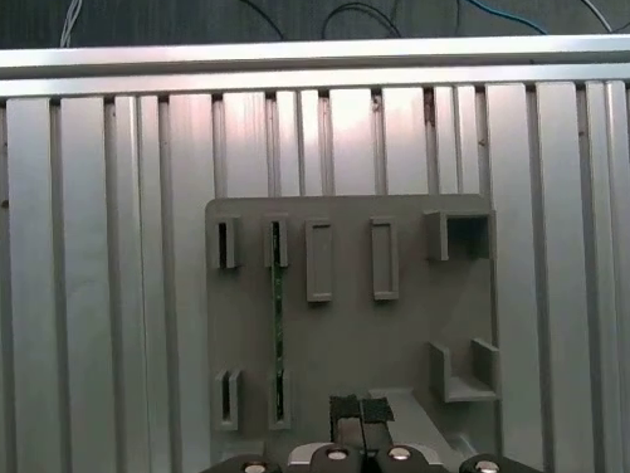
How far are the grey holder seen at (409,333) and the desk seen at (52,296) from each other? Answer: 26.2 centimetres
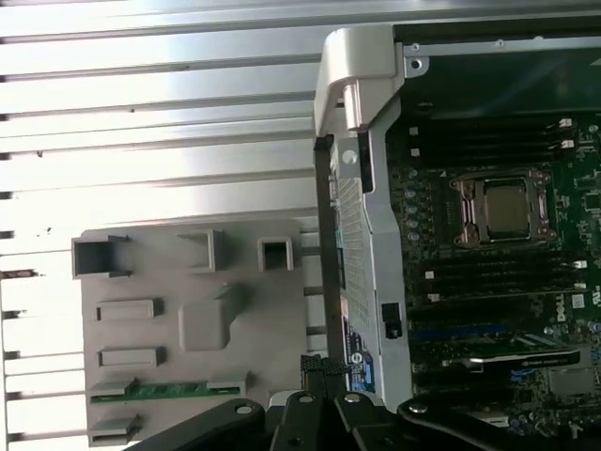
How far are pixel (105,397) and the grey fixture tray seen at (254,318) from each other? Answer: 15.1 centimetres
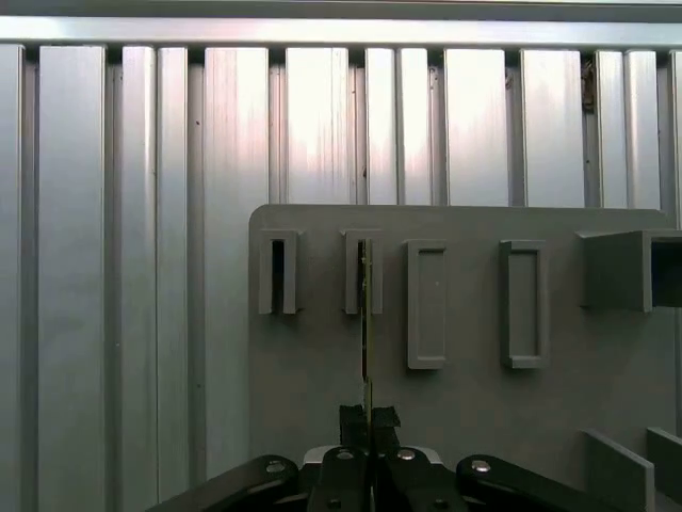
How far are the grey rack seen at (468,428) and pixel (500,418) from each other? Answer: 1.6 centimetres
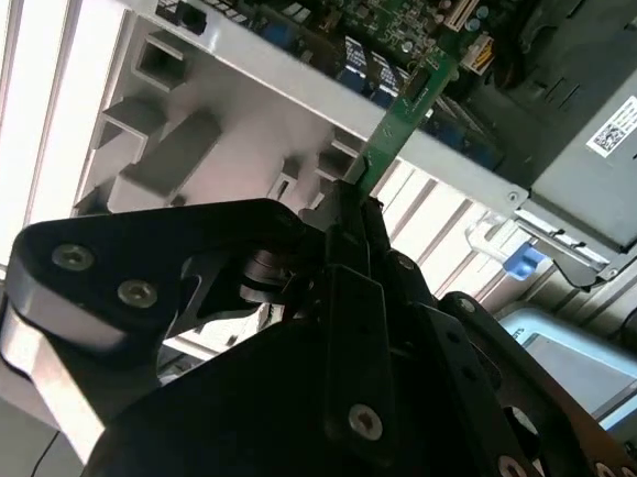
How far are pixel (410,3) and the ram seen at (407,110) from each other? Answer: 18.5 centimetres
